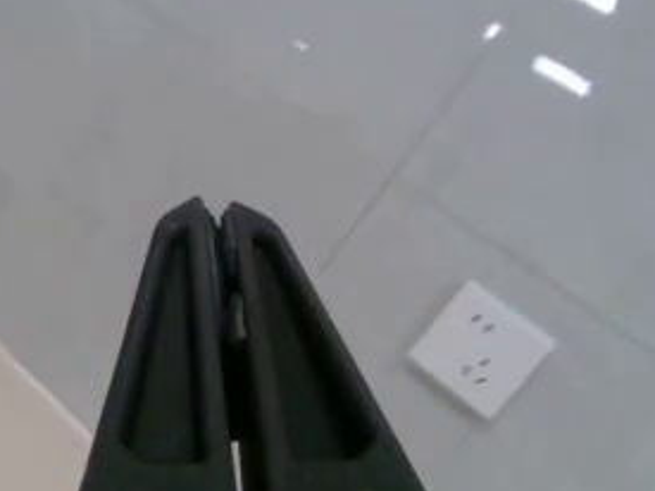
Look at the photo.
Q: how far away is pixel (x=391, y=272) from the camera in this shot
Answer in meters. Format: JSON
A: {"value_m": 0.680}
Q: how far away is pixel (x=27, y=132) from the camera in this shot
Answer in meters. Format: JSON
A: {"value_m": 0.810}
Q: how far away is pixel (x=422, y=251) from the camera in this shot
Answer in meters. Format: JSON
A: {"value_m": 0.672}
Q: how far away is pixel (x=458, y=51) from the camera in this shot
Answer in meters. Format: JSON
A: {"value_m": 0.666}
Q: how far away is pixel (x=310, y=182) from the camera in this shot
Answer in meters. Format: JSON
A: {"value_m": 0.704}
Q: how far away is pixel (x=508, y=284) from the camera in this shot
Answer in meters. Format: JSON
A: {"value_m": 0.651}
